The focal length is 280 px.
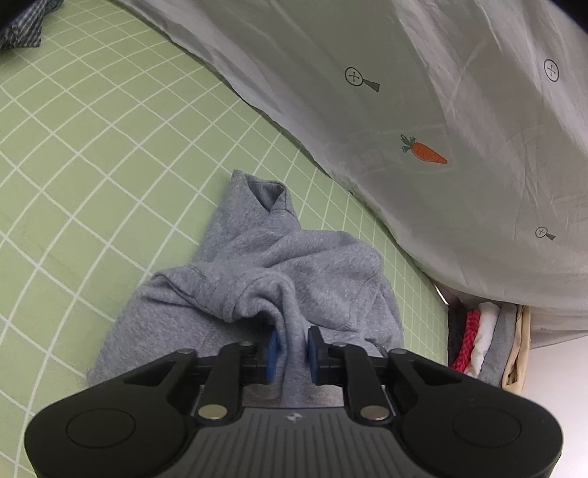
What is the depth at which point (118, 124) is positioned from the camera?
19.5 centimetres

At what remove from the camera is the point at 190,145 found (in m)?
0.25

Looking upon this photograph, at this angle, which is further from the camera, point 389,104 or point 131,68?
point 389,104

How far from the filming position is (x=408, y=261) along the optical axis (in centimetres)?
53.5

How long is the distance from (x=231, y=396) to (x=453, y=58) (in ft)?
1.19

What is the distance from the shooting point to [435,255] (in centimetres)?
50.0

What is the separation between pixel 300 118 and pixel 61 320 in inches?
14.97

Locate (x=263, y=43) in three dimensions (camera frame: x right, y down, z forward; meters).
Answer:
(-0.041, -0.309, 0.280)

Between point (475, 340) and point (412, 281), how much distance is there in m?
0.25

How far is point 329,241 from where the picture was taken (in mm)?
236

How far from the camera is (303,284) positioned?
0.680 feet

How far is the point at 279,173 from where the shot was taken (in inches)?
12.97

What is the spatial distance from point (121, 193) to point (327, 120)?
0.30m

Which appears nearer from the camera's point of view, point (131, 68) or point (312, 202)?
point (131, 68)

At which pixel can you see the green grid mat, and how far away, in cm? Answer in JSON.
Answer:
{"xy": [92, 154], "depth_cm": 17.4}

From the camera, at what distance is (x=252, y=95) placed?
0.33 meters

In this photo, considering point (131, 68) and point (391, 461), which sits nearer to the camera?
point (391, 461)

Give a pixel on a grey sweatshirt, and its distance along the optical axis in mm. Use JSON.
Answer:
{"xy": [294, 265], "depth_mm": 209}

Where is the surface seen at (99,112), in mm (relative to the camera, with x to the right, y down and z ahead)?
(-185, -150, 181)
